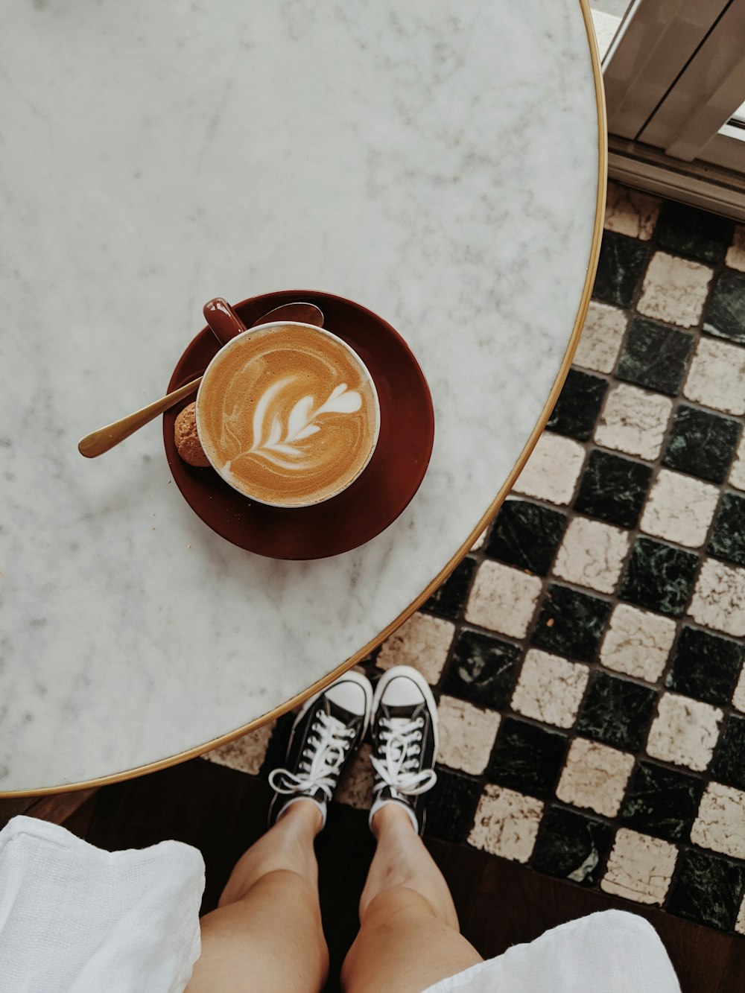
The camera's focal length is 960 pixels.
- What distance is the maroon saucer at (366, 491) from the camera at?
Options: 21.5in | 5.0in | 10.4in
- 21.5in
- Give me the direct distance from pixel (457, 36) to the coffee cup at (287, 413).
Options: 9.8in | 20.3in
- 9.8in
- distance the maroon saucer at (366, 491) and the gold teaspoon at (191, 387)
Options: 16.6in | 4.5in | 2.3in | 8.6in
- 4.5in
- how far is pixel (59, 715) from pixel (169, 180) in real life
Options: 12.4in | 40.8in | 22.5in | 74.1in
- 12.4in
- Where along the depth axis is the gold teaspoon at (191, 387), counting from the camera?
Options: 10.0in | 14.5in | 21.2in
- 21.2in
